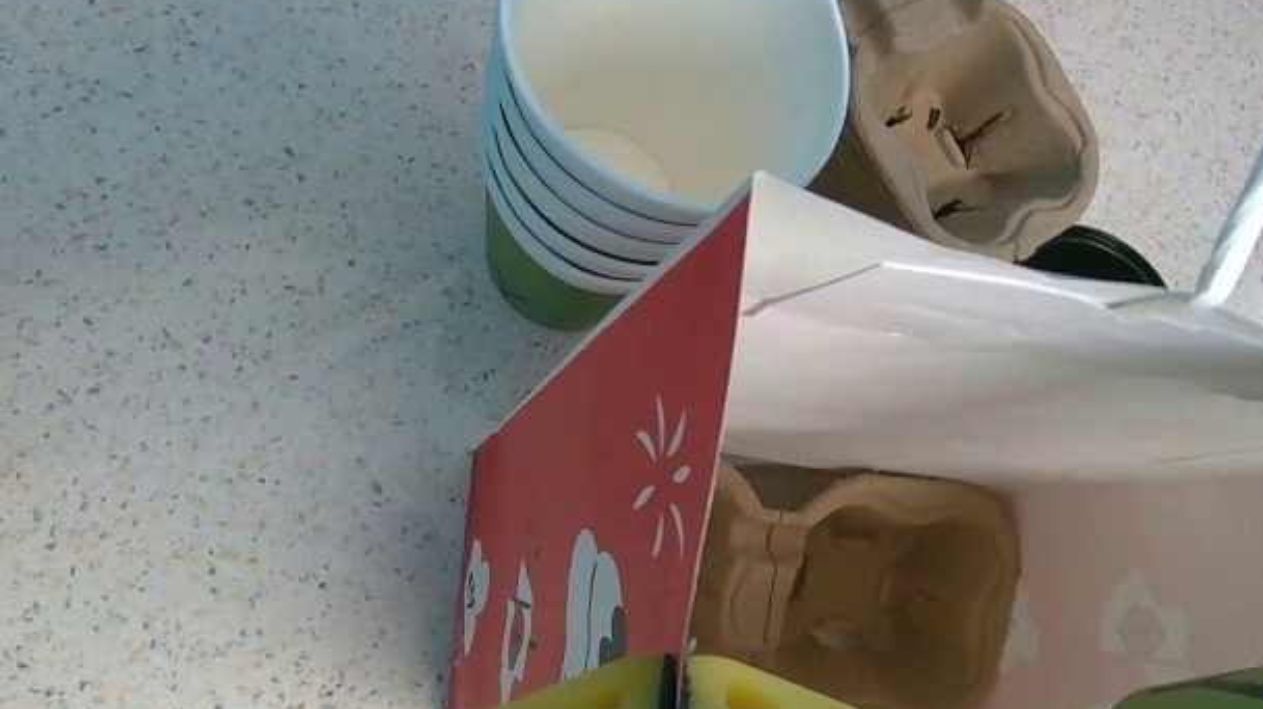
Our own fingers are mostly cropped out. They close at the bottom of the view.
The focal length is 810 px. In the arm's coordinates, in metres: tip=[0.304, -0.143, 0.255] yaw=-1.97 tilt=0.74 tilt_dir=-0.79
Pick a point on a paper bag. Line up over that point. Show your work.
Paper bag: at (602, 506)
Going straight down, the gripper lands at: (578, 653)
Gap right in the picture: about -0.002 m
Gap up in the picture: about 0.024 m
Picture right, in the arm's axes = (cos(yaw), sin(yaw)) = (cos(-1.97), sin(-1.97)) = (-0.389, -0.921)
Picture up, in the arm's axes = (-sin(yaw), cos(yaw)) = (0.921, -0.389)
Move = gap right * picture right + gap up * picture up = -0.002 * (-0.389, -0.921) + 0.024 * (0.921, -0.389) = (0.023, -0.007) m
Goal = tip + move = (0.304, -0.143) + (0.023, -0.007) = (0.327, -0.150) m
Distance to move = sqrt(0.023^2 + (-0.007)^2) = 0.024 m
Already lined up (within 0.02 m)? 0.024 >= 0.02, so no
